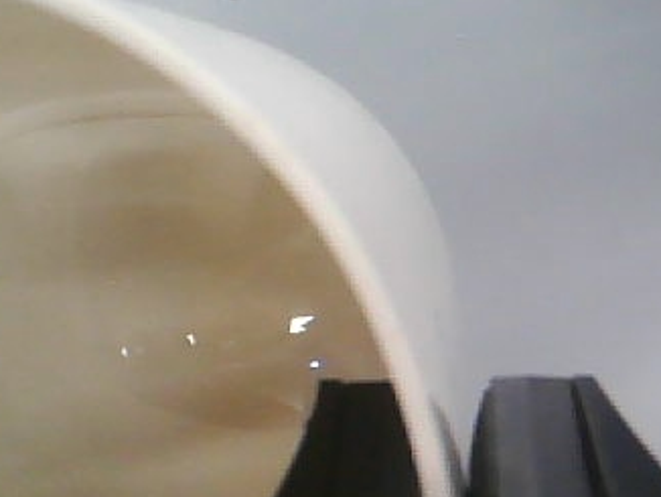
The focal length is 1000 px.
Prompt: Distance of the surface at (313, 475) from camera < 200 millimeters?
Response: yes

Prompt: From where this photo was taken, how far away is the surface at (390, 422)? A rough figure will do.
Response: Around 103 millimeters.

Prompt: The white bin at pixel (114, 295) is less than 500 millimeters from camera, true?
Response: yes

Prompt: Does the surface at (426, 157) lie farther from the camera than the surface at (406, 358)?
Response: yes

